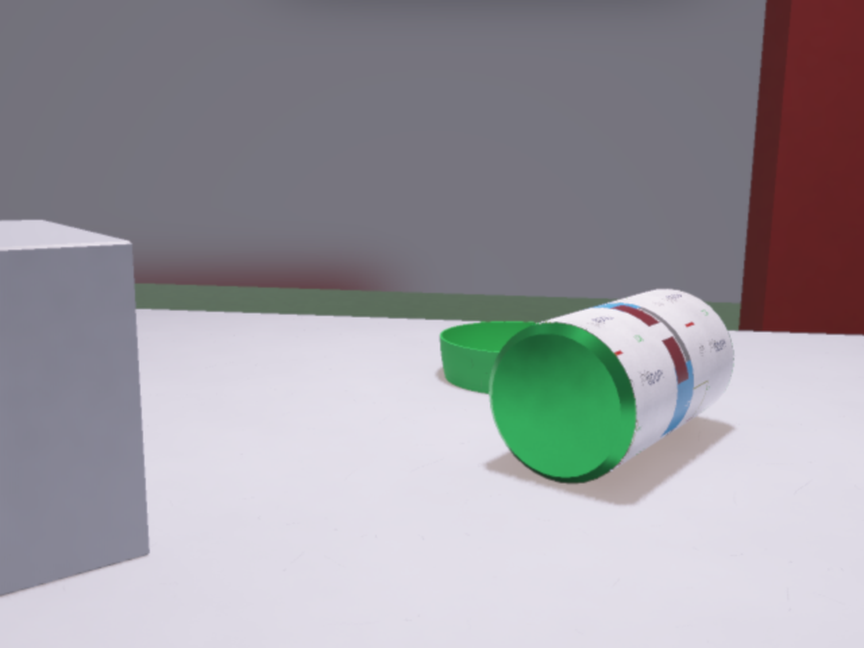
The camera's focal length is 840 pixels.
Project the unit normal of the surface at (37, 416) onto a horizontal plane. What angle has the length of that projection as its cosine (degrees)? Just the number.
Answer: 0
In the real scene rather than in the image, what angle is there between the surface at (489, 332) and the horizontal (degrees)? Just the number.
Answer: 85
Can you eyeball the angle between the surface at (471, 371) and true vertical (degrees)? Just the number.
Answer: 9
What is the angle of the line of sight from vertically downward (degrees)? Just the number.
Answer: 79
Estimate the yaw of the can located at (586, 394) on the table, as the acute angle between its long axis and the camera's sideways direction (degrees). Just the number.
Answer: 53
